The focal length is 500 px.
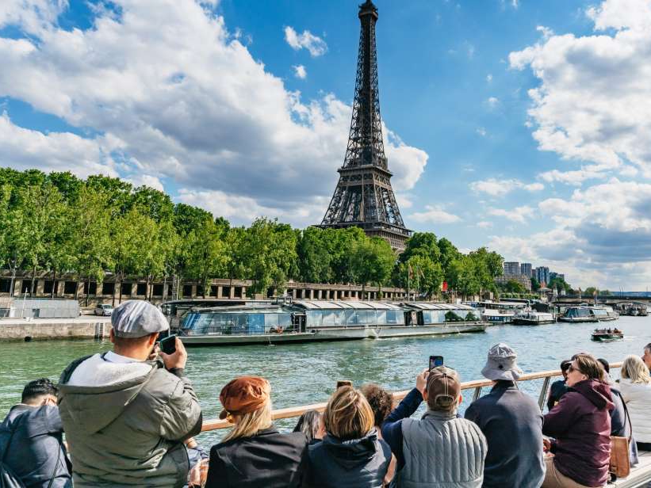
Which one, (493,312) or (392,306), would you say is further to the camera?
(493,312)

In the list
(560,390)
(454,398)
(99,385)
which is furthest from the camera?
(560,390)

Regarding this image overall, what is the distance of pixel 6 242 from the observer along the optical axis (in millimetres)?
42110

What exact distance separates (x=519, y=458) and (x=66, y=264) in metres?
46.9

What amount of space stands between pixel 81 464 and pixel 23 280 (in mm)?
60605

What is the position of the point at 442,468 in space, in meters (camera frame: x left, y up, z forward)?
(-0.77, -1.46, 3.23)

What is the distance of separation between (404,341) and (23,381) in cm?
2937

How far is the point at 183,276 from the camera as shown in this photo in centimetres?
5679

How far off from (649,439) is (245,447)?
4305 millimetres

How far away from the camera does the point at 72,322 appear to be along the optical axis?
1330 inches

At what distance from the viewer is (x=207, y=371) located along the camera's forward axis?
22403mm

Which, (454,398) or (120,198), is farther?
(120,198)

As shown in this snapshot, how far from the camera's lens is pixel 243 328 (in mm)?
34267

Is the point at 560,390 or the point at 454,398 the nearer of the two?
the point at 454,398

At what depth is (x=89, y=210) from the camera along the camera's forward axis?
47675mm

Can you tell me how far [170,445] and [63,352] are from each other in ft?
88.3

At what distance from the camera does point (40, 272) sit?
53.5 meters

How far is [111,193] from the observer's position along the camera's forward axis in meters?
62.4

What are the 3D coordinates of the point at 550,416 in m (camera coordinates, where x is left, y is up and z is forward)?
(-1.85, -1.41, 4.01)

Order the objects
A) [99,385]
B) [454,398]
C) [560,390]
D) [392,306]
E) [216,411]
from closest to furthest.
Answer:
[99,385], [454,398], [560,390], [216,411], [392,306]

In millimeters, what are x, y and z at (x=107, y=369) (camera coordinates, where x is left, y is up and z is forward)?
(1046, -607, 2483)

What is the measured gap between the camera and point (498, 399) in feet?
11.7

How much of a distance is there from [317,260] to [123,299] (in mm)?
30741
